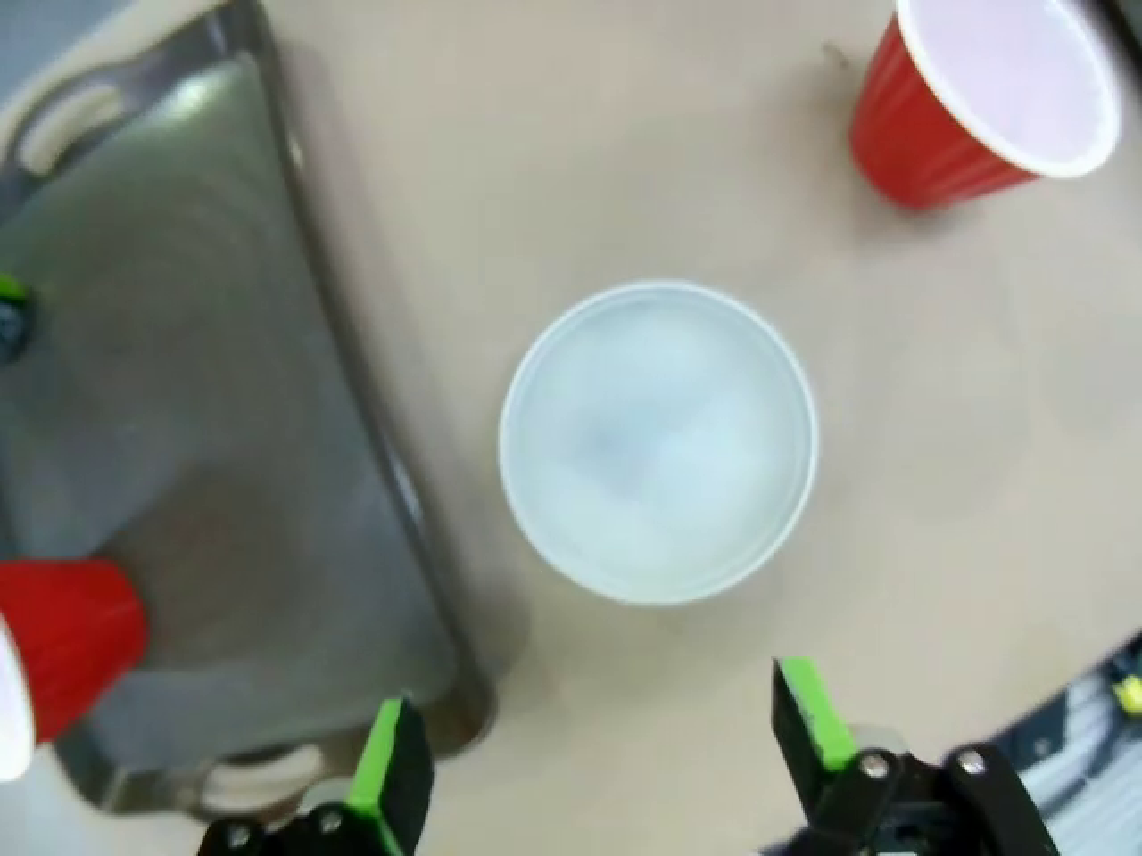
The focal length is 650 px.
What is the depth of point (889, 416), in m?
0.281
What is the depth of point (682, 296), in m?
0.268
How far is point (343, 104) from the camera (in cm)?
25.8
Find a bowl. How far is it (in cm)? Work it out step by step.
Location: (659, 444)
Endpoints: (657, 280), (657, 605)
Span in pixels = 605 − 280 = 325 px
Real span ≈ 13.7 cm
Depth = focal length × real span ÷ span in pixels = 650 × 13.7 ÷ 325 = 27.4 cm
